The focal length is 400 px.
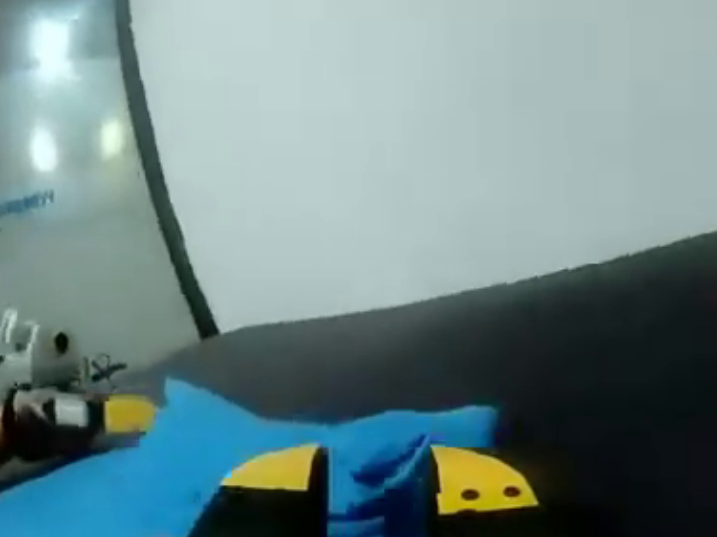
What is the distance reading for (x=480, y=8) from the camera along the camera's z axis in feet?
1.28

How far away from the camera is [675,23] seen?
25.3 cm

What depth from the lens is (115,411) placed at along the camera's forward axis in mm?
284

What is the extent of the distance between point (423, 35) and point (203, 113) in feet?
1.93

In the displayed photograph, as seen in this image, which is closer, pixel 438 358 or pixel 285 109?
pixel 438 358

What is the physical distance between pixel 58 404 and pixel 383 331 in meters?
0.36

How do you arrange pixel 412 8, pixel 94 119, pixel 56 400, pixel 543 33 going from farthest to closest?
pixel 94 119 → pixel 412 8 → pixel 543 33 → pixel 56 400

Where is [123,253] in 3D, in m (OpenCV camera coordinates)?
(-0.666, -0.041, 1.001)

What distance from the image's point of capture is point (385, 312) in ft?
1.87

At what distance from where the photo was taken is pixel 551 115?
388mm

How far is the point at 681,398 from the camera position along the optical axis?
12.3 centimetres

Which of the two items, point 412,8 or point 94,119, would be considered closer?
point 412,8

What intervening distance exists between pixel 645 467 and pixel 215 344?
855mm

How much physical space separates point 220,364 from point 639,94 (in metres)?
0.67

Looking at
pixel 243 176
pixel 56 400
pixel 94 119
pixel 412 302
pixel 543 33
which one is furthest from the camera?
pixel 94 119

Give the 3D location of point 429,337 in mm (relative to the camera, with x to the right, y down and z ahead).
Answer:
(66, 65, 370)

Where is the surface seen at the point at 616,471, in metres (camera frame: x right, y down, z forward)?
(0.091, 0.074, 0.109)

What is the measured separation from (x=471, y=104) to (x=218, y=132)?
585mm

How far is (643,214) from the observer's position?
0.35 m

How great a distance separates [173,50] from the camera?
86.7 cm

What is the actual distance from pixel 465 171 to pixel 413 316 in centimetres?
19.3

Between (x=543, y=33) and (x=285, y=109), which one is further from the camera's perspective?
(x=285, y=109)

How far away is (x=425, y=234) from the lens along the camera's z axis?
555 mm
